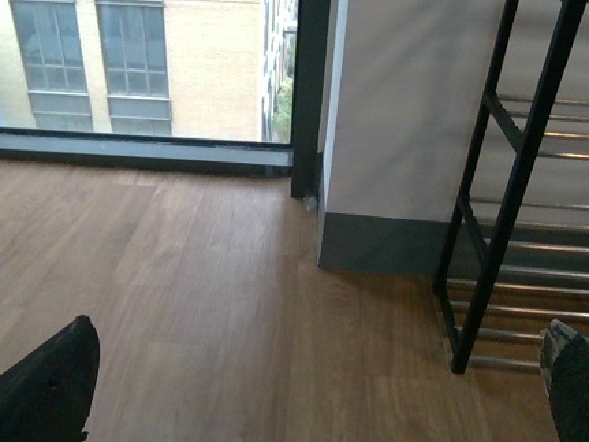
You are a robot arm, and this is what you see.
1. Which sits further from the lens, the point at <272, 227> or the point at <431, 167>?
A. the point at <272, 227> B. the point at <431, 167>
A
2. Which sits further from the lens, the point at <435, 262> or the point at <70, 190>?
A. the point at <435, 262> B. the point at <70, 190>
B
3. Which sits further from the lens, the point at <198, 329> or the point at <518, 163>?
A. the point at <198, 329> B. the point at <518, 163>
A
